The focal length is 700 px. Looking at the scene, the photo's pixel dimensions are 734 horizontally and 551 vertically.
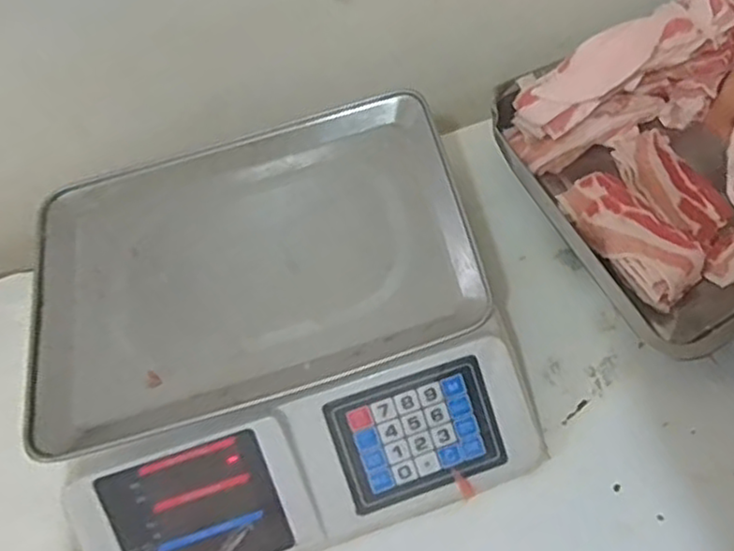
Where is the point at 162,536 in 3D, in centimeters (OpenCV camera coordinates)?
(-13.7, 18.3, 56.4)

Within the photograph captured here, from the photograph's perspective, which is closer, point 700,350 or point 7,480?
point 700,350

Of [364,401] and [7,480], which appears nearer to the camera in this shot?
[364,401]

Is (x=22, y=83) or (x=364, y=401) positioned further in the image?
(x=22, y=83)

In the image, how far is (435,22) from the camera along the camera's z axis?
0.733 metres

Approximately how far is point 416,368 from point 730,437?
0.260 meters

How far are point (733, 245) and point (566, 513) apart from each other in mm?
282

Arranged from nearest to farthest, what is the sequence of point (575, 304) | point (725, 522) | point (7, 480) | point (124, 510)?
point (725, 522) → point (124, 510) → point (575, 304) → point (7, 480)

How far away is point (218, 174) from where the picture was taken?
2.095ft

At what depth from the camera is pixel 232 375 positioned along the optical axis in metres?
0.542

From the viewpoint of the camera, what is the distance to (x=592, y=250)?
59.8 cm

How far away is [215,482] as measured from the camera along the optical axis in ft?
1.810

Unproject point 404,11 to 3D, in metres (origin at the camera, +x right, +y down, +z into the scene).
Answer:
(0.041, -0.272, 0.712)

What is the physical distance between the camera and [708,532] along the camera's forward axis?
1.642 ft

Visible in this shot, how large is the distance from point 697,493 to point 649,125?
373mm

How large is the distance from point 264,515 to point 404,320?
0.172 m

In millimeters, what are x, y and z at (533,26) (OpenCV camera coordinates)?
(193, -291, 777)

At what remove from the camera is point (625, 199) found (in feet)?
1.986

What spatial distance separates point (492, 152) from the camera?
712 mm

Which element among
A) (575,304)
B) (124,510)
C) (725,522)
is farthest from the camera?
(575,304)

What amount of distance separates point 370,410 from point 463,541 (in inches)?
4.72

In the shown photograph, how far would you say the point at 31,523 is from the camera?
665mm

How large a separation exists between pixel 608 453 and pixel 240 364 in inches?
11.42
